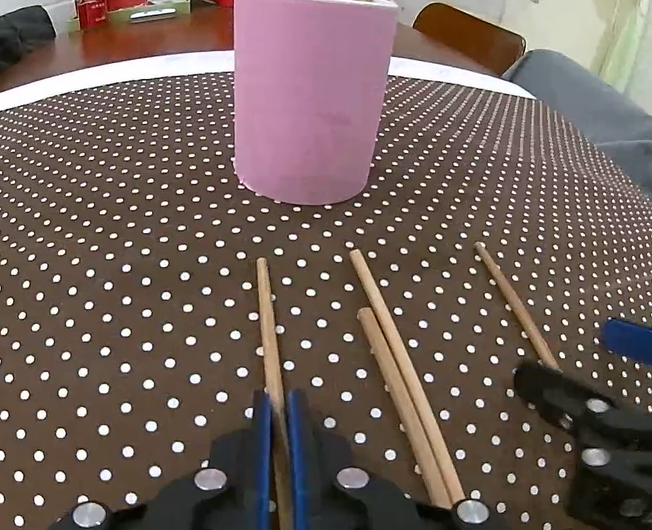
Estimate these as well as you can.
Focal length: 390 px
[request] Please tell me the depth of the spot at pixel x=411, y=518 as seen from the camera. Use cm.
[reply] 6.3 centimetres
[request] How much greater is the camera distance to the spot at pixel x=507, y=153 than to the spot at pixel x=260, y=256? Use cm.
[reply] 13.2 centimetres
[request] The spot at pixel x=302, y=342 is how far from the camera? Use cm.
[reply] 14.7 centimetres
